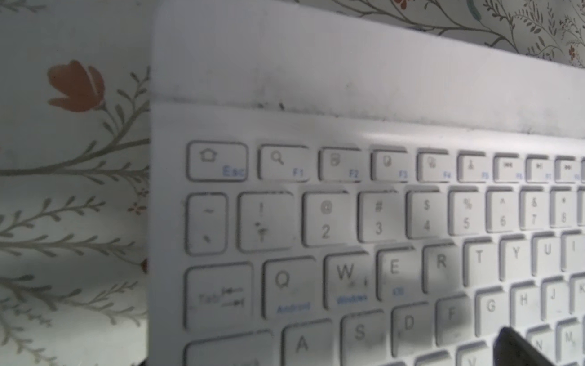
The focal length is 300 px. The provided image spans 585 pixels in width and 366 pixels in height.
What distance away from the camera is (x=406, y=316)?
87 millimetres

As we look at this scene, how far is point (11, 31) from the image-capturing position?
4.23 inches

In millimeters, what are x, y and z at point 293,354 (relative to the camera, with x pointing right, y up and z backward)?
(1, -41, -80)

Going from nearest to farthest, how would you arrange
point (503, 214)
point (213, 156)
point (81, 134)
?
point (213, 156) → point (503, 214) → point (81, 134)

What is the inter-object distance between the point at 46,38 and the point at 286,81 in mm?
86

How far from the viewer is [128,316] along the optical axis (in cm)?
12.7

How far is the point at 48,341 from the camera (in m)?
0.118

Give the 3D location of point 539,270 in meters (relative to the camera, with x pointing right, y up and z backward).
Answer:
(0.092, -0.031, -0.100)

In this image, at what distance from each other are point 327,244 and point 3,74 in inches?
4.36

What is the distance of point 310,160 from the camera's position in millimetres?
80

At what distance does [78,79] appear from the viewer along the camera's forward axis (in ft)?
0.377

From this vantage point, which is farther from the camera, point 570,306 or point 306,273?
point 570,306

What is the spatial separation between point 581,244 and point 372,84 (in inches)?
4.28

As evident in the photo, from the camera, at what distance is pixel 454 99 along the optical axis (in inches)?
3.48

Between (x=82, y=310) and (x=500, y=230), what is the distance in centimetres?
14.8

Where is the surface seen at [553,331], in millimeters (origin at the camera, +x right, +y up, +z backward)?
(100, -54, -102)

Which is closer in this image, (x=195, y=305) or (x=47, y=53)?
(x=195, y=305)

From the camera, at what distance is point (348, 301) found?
3.25 inches

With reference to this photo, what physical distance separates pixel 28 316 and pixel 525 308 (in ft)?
0.555

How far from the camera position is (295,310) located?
7.9 cm

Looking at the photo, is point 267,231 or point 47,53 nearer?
point 267,231

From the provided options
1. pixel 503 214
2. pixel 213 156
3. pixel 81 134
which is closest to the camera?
pixel 213 156
